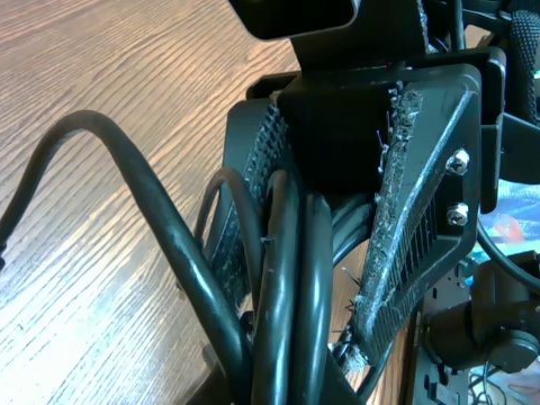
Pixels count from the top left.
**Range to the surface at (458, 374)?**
0.382 metres

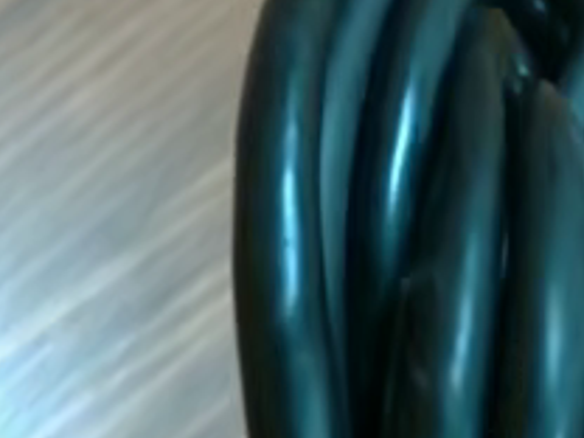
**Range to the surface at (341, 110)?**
0.074 metres

